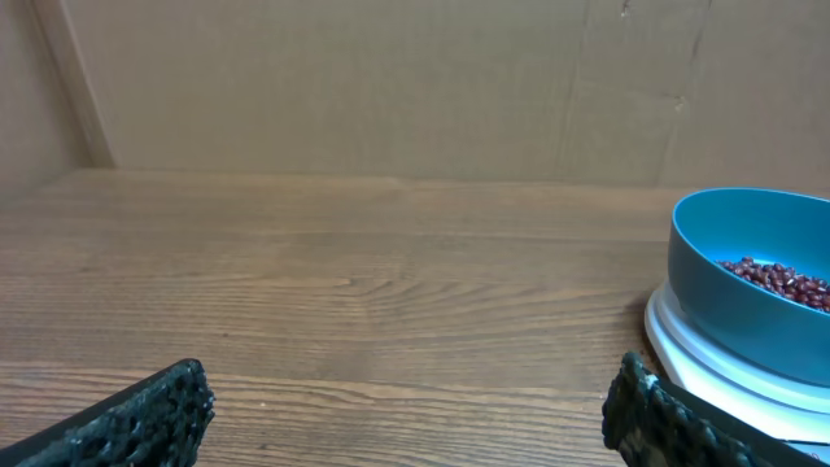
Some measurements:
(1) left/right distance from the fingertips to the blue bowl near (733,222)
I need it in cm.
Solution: Probably 26.5 centimetres to the right.
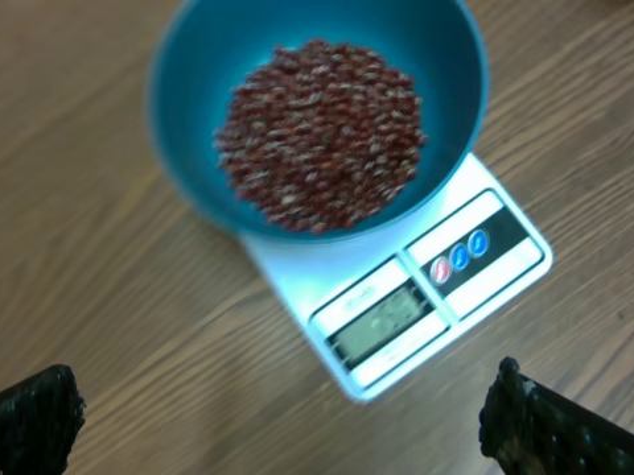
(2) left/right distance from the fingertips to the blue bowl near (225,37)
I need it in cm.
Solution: Probably 3.9 centimetres to the left.
